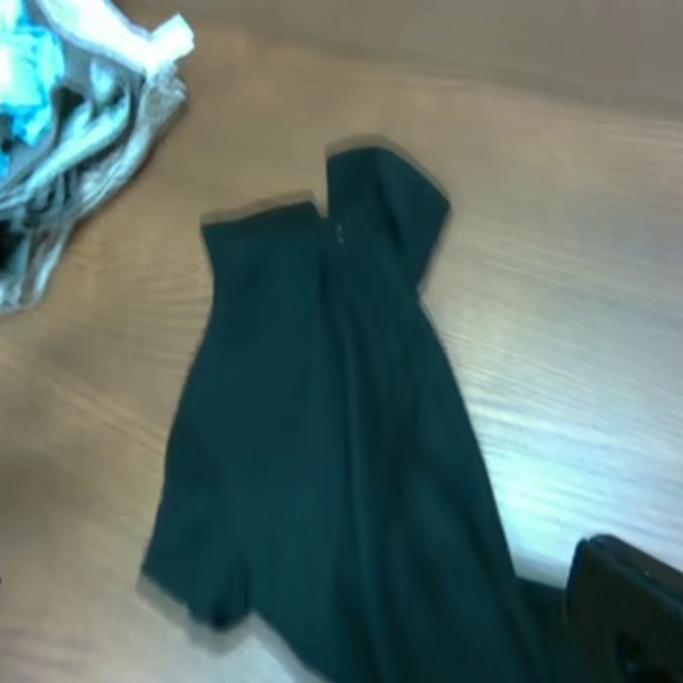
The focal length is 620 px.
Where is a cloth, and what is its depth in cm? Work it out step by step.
Location: (327, 532)
Endpoints: (162, 496), (463, 411)
Apparent span = √((463 − 162)² + (496 − 411)²) = 313 px
Physical span ≈ 22.2 cm
Distance from the camera = focal length × physical span / apparent span = 620 × 22.2 / 313 = 44.0 cm
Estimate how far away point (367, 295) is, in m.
0.452
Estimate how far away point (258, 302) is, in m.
0.472
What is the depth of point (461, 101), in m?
0.507
